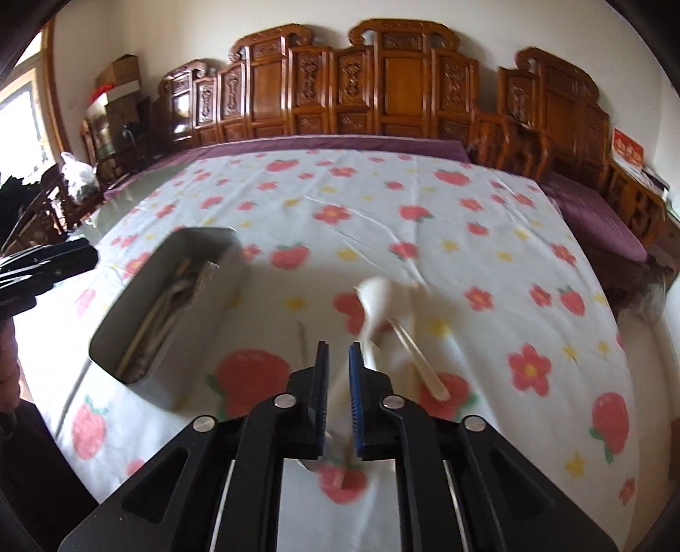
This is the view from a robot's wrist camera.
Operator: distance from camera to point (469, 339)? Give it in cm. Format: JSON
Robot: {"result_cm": 22.6}
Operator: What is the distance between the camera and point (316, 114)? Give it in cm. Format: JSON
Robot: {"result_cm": 109.7}
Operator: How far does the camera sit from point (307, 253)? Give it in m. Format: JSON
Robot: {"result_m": 0.326}
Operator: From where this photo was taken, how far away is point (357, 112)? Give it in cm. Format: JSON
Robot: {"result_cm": 104.6}
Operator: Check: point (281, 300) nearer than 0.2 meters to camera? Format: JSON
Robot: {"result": false}
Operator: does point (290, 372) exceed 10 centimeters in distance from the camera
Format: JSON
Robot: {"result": true}
